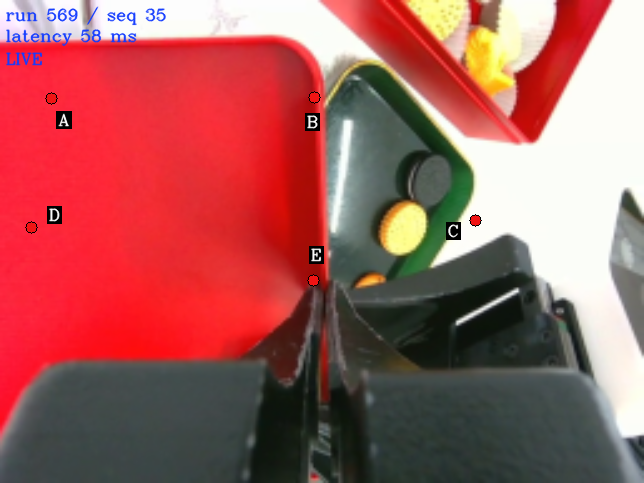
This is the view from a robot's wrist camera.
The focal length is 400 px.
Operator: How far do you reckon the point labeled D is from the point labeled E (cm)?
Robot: 9.8
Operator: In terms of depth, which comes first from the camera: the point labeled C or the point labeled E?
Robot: point labeled E
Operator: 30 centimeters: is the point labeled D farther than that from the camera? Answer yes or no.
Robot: No.
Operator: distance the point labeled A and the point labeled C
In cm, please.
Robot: 38.8
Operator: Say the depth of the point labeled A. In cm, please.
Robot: 11.5
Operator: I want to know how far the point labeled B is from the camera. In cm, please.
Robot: 11.4
